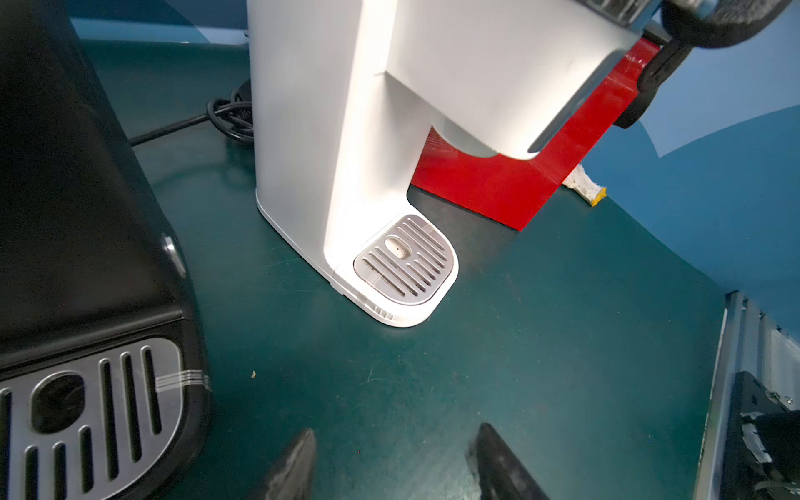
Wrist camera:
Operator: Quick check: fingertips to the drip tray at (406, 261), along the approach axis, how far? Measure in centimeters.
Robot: 15.2 cm
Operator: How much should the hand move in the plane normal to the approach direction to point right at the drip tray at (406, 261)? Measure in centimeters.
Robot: 0.9 cm right and 2.6 cm down
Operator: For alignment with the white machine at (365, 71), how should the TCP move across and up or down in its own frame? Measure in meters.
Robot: 0.015 m left and 0.102 m up
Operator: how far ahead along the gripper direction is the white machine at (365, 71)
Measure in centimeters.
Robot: 9.8 cm
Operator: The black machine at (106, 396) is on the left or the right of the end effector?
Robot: Left
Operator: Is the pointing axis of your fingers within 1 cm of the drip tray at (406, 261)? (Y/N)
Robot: N
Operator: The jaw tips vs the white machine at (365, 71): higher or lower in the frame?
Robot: Lower
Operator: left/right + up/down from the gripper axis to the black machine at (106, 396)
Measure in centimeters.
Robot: 15.0 cm left and 3.8 cm down
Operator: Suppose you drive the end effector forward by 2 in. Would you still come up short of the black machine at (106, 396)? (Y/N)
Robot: N
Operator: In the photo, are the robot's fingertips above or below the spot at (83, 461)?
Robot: Above
